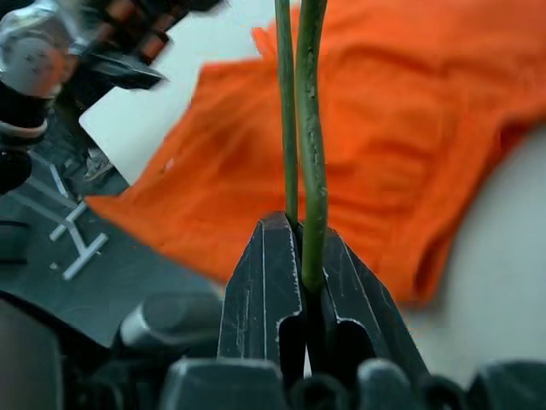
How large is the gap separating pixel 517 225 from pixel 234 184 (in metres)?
0.204

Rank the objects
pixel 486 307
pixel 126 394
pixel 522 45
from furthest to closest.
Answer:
pixel 126 394 > pixel 522 45 > pixel 486 307

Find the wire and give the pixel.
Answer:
(310, 127)

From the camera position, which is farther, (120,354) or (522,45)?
(120,354)

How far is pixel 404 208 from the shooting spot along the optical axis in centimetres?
20.3

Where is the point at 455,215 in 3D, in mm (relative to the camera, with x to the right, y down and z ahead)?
(104, 7, 185)

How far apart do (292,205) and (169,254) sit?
206mm

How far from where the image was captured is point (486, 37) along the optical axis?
0.239 m

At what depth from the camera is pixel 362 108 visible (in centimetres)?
26.1

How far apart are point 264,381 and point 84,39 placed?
267 millimetres

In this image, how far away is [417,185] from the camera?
0.678 ft

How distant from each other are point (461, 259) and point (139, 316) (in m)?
0.410

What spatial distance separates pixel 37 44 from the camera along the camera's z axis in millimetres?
291

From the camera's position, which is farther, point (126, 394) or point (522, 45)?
point (126, 394)

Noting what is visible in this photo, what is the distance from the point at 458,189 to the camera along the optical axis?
192 millimetres

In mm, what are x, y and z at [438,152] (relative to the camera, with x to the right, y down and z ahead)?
(107, -31, 211)

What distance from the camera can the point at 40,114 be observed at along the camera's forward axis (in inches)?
13.14

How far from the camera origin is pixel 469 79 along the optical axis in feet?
0.748
